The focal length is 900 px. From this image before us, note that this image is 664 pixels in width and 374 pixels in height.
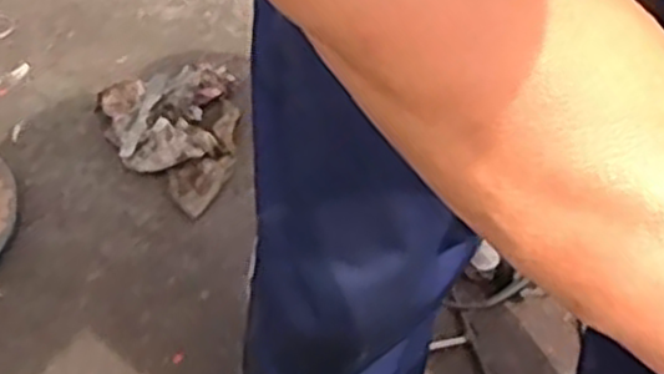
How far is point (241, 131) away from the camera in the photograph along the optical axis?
1.366m

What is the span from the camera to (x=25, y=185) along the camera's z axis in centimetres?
132.8

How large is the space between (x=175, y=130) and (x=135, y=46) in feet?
0.876

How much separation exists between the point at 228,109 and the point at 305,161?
804 mm

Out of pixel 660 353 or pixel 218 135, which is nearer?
pixel 660 353

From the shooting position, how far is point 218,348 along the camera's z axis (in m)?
1.169

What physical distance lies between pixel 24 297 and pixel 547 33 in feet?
3.611

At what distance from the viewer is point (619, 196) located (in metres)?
0.244

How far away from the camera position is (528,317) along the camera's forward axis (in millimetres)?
1188

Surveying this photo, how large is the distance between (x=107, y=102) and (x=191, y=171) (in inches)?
6.85

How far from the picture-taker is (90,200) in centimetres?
131.0

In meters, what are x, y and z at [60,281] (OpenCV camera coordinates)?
(-0.364, 0.123, 1.231)

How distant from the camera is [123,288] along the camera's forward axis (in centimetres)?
122.1

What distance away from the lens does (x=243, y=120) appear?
136.7 centimetres

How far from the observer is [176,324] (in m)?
1.182

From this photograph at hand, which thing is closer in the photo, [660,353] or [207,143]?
[660,353]

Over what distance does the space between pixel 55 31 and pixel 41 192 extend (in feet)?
1.236

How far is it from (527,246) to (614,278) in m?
0.025

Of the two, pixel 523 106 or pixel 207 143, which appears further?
pixel 207 143

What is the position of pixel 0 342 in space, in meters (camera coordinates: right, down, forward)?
(-0.420, 0.193, 1.175)

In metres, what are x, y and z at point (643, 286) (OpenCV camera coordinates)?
(0.084, 0.026, 0.246)
